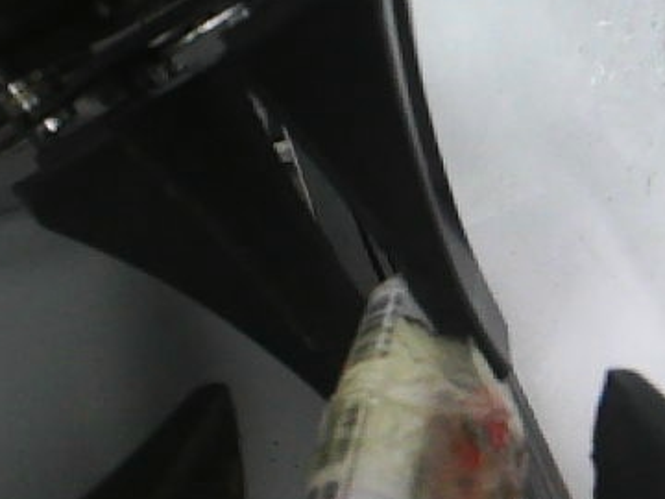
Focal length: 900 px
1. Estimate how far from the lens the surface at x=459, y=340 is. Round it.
roughly 14 cm
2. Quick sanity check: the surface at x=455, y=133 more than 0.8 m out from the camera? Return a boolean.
false
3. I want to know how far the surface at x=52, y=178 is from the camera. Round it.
roughly 13 cm
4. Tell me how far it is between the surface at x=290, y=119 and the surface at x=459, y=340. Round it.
roughly 4 cm
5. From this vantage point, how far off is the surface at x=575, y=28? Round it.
roughly 31 cm
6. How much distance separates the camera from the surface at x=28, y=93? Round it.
roughly 12 cm
